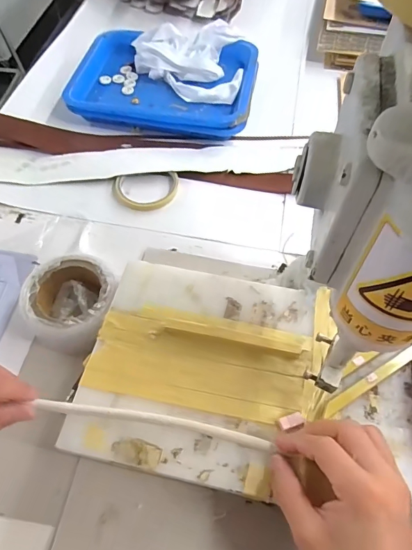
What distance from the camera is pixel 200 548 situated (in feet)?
1.18

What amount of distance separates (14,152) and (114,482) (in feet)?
1.54

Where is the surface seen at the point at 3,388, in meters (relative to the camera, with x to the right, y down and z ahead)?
(-0.162, 0.090, 0.328)

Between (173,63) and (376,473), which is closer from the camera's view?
(376,473)

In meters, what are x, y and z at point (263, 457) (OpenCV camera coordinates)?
(0.048, 0.152, 0.343)

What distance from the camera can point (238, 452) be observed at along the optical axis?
0.34m

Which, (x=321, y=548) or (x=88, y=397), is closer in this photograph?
(x=321, y=548)

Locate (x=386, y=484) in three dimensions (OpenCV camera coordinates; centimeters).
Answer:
(12.2, 14.2, 27.9)

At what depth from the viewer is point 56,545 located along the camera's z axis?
0.35 metres

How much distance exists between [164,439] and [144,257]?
0.23 meters

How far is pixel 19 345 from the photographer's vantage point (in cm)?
44.9

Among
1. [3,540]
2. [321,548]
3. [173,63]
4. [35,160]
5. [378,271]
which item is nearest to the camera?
[378,271]

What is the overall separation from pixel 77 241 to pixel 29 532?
0.32m

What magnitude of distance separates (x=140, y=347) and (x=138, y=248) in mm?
167

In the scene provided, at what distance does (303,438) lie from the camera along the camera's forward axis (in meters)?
0.32

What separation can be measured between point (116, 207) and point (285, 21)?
21.66 inches

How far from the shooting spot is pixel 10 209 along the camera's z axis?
0.56 meters

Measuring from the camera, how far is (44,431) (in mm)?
401

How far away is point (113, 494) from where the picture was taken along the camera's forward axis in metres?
0.38

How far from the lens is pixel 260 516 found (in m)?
0.37

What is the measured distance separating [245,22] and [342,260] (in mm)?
767

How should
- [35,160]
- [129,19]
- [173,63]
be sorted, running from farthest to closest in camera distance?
[129,19] > [173,63] > [35,160]

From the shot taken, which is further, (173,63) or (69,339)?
(173,63)
